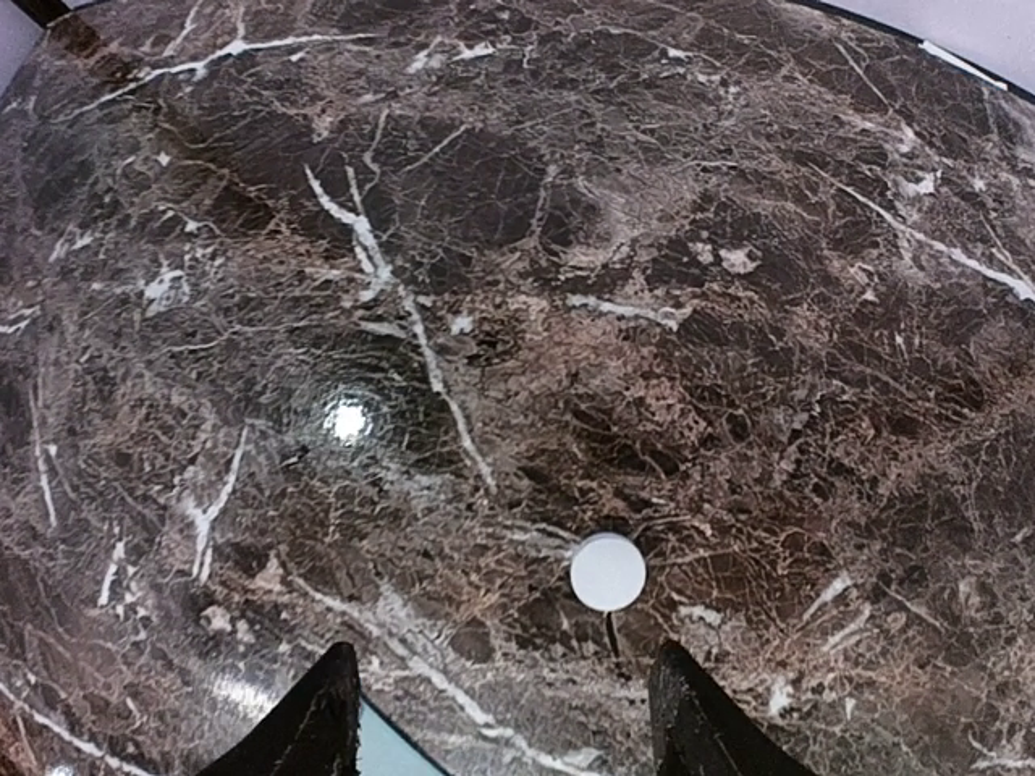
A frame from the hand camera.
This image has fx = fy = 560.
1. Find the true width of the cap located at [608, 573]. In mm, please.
approx. 23 mm
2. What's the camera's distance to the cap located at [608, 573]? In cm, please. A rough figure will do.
approx. 16 cm
